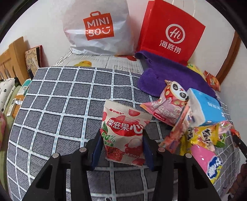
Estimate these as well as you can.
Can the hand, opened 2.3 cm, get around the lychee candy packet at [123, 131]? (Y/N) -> N
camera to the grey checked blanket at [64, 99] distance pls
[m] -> about 0.157 m
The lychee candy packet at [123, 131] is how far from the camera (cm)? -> about 9.9 cm
